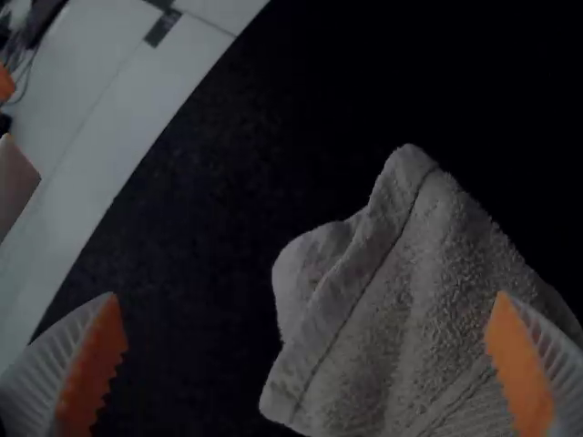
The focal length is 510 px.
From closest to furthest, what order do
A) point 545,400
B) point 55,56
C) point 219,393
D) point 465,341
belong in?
point 545,400
point 465,341
point 219,393
point 55,56

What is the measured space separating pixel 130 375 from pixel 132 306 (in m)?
0.047

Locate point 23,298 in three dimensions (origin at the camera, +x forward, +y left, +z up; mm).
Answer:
(481, 309, -79)

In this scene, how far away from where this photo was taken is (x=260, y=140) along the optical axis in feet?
0.957

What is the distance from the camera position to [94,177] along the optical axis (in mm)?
452

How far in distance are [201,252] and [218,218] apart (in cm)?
2.2

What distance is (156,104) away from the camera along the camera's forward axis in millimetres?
426

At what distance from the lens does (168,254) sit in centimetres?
30.8

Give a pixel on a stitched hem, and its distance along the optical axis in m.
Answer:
(365, 280), 0.144 m

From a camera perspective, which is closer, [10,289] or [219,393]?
[219,393]

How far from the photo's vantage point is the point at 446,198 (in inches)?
5.39

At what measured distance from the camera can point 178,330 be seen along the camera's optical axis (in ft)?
0.923

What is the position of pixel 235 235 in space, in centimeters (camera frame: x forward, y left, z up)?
(27.8, 3.5, -0.4)

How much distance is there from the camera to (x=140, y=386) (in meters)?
0.287

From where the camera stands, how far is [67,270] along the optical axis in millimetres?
427

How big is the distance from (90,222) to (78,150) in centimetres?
12.0

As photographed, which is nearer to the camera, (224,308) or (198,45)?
(224,308)

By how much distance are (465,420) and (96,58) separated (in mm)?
626
